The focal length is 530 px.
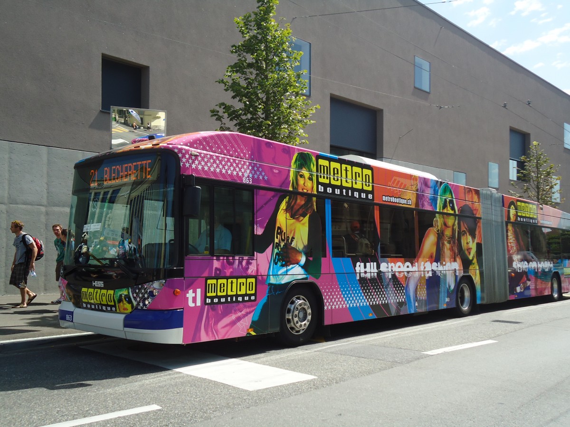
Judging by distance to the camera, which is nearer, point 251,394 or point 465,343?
point 251,394

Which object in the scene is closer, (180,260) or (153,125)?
(180,260)

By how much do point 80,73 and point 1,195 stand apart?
3.63m

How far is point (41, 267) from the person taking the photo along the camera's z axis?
43.1 feet

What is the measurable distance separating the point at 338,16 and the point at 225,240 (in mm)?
16721

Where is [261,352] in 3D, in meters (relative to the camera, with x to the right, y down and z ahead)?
(-0.35, 2.01, 7.74)

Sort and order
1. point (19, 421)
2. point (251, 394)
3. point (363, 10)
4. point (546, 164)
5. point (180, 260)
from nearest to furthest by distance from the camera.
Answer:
1. point (19, 421)
2. point (251, 394)
3. point (180, 260)
4. point (363, 10)
5. point (546, 164)

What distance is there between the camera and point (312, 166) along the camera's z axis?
340 inches

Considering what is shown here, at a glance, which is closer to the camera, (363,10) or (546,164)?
(363,10)

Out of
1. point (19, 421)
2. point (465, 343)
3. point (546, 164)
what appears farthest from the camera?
point (546, 164)

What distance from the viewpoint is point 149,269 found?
6395 mm

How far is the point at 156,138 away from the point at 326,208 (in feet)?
9.73

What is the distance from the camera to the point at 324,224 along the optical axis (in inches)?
343

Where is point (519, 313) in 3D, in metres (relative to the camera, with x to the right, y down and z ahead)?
(6.01, 2.56, 13.70)

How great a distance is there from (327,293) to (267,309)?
140 cm

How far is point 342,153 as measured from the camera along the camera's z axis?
2203cm

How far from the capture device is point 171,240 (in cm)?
644

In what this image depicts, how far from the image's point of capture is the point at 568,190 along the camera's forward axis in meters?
40.2

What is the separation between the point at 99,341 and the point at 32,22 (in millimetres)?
8602

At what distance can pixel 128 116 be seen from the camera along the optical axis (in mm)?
12828

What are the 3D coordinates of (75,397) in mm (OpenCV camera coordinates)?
(-2041, 1796, 5211)

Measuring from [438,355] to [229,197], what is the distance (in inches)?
148

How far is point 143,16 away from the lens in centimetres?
1477
